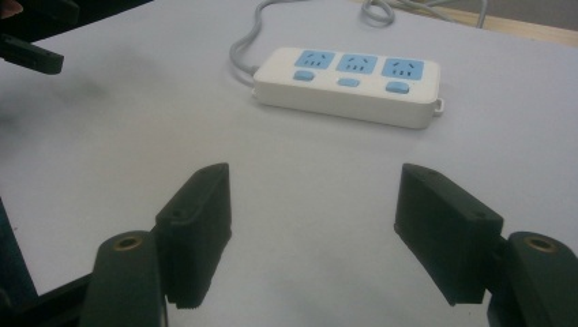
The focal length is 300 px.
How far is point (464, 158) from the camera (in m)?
0.230
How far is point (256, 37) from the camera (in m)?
0.413
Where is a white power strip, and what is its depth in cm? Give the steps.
Location: (370, 87)
Endpoints: (254, 77), (437, 96)
Span in the image = sqrt((437 - 254)^2 + (96 - 77)^2) = 184 px
Physical span: about 16.2 cm
Depth = focal length * physical span / span in the image = 300 * 16.2 / 184 = 26.4 cm
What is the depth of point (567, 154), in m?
0.223
